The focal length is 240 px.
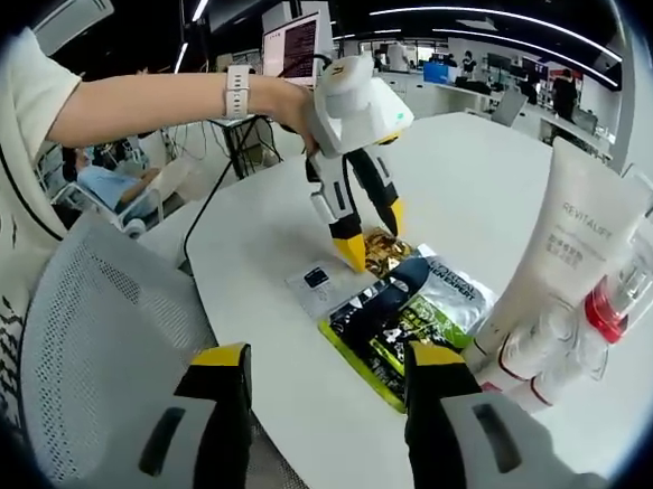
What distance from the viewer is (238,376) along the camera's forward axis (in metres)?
0.08

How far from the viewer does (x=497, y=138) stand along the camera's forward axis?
0.58m

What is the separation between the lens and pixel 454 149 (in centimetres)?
49.8

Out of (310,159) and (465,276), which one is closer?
(310,159)

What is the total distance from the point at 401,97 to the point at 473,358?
2.88m

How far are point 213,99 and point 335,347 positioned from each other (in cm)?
25.7

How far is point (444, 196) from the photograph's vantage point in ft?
1.15

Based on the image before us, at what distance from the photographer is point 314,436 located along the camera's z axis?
14.0 centimetres

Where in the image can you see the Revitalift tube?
(556,252)

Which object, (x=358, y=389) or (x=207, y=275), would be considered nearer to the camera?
(x=358, y=389)

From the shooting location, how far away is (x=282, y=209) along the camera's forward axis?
36.8cm

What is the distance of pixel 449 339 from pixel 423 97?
8.792 feet

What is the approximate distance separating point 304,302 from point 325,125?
0.17m

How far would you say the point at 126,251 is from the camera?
20.0 cm

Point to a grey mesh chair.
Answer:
[98, 341]

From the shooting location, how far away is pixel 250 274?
0.28m

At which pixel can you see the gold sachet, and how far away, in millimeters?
[385,246], 283 millimeters

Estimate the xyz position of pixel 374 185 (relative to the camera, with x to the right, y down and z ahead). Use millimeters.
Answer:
(54, -66, 255)

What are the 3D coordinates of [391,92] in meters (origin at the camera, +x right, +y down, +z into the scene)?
(0.052, -0.122, 0.156)

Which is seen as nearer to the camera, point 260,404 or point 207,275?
point 260,404
